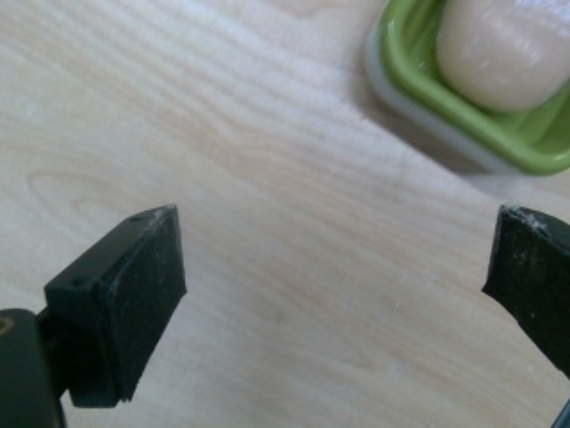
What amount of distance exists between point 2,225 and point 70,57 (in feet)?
0.26

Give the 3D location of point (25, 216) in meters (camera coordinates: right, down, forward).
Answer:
(-0.113, 0.001, 0.178)

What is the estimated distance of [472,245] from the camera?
6.90 inches

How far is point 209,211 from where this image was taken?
6.90 inches

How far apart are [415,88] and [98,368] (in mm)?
122

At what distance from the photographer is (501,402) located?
18.3 cm

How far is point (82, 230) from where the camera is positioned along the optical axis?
0.18m

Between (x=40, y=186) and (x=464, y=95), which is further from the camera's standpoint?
(x=40, y=186)

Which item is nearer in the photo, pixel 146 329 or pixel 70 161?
pixel 146 329

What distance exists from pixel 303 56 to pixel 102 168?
0.10 meters

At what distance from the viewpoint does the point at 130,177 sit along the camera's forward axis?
0.570 feet

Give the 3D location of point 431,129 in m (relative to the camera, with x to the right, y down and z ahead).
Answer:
(0.061, -0.035, 0.156)

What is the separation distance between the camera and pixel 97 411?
0.615 feet

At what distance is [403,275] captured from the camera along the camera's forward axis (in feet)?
0.58

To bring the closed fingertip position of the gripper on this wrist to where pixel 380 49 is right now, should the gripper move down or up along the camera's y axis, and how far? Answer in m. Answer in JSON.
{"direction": "up", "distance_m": 0.064}

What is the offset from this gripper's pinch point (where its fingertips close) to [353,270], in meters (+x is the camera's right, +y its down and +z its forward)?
(0.015, 0.020, 0.067)

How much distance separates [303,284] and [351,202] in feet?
0.14

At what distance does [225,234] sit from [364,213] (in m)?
0.06

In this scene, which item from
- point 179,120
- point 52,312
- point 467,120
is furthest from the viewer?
point 179,120

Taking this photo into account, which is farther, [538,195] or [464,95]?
[538,195]

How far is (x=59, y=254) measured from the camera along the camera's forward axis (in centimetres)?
17.9

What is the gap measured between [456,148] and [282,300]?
0.10m

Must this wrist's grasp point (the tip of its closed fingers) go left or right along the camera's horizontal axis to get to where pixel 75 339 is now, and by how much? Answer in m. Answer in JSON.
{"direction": "left", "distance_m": 0.053}

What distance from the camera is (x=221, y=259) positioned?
7.03 inches

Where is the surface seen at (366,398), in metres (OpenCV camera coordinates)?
(0.040, 0.090, 0.186)

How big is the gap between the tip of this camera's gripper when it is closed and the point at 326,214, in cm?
6.4

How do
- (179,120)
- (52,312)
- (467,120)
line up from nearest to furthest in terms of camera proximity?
(52,312), (467,120), (179,120)
